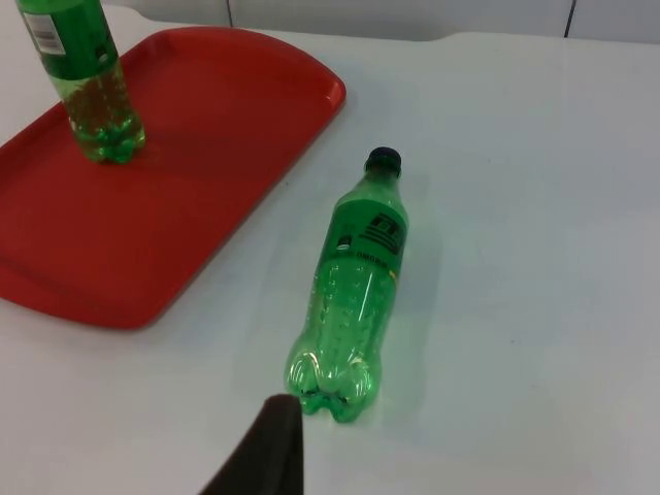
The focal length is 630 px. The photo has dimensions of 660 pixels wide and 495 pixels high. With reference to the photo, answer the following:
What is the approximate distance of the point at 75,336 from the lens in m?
0.478

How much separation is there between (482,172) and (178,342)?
307 mm

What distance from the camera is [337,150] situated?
60.5 centimetres

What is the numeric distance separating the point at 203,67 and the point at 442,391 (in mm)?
459

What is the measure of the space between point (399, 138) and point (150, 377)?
1.066ft

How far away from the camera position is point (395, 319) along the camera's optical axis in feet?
1.556

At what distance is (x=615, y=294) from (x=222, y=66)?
1.528ft

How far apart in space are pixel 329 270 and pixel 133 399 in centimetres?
16.4

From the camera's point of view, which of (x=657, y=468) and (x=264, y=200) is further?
(x=264, y=200)

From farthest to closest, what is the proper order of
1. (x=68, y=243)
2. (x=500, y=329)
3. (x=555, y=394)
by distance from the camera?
(x=68, y=243)
(x=500, y=329)
(x=555, y=394)

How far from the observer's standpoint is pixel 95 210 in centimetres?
55.9

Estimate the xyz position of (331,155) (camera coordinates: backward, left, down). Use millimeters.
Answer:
(-600, -3, -106)

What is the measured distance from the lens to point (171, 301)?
0.488 meters

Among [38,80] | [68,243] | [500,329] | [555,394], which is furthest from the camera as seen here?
[38,80]

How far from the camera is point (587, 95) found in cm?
64.1

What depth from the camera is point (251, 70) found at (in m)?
0.684

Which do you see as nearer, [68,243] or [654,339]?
[654,339]

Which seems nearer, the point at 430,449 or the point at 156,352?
the point at 430,449

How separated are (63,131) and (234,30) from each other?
0.703 ft

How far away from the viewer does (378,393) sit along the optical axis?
17.15 inches

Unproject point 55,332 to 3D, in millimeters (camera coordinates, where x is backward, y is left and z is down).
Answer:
(-481, 208, 51)

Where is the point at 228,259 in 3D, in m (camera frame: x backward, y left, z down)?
(-0.522, 0.083, -0.005)

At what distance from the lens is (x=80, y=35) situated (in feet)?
1.631
